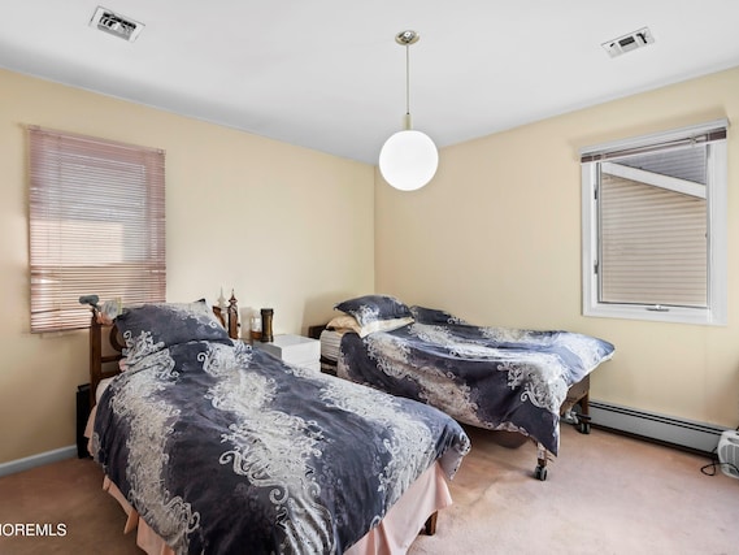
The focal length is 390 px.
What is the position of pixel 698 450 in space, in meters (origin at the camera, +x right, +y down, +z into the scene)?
(2.22, 1.17, 2.73)

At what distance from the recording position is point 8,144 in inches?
90.0

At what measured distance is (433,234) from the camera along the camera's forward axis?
4166 millimetres

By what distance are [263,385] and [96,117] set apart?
223 cm

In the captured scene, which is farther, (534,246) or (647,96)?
(534,246)

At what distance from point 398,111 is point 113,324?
259cm

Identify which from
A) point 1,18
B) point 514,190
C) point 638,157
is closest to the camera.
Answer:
point 1,18

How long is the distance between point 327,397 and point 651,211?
2806 millimetres

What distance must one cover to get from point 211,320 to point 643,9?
2.98 meters

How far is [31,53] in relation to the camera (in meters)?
2.15

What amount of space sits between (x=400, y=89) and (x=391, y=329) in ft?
6.55

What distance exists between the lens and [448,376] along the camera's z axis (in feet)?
8.70

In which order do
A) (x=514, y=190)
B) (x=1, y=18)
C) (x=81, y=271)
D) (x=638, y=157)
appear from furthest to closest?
(x=514, y=190), (x=638, y=157), (x=81, y=271), (x=1, y=18)

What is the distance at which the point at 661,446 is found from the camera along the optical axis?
284 centimetres

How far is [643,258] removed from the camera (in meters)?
3.06

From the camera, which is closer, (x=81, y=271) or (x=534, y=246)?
(x=81, y=271)

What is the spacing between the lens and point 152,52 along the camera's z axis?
2.20 meters

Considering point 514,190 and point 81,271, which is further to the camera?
point 514,190

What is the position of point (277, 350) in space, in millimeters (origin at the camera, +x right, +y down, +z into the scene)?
(-741, 580, 3062)

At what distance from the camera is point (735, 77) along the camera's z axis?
2.59 metres

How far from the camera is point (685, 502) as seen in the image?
7.17 feet

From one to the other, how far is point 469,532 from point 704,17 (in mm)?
2859

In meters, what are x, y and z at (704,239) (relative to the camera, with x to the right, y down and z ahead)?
(2.32, -0.26, 2.79)
